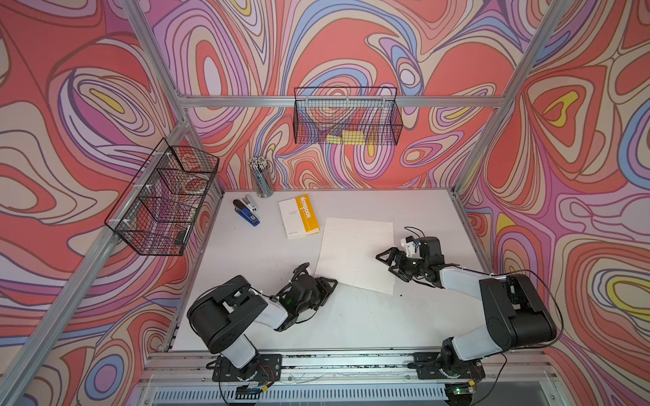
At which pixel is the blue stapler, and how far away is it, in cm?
(239, 206), 108.6 cm
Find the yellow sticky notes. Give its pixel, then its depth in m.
(346, 137), 0.837 m
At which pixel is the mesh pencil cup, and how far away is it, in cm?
(259, 165), 106.7 cm
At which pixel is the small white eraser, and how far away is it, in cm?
(246, 198), 115.6 cm
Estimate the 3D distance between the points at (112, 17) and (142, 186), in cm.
44.2
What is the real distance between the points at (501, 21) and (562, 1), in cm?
13.8
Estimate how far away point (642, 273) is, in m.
0.530
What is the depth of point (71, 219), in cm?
54.1
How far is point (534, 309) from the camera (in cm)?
46.1
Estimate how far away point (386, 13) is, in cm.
74.7
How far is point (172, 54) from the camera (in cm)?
79.8
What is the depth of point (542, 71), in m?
0.775
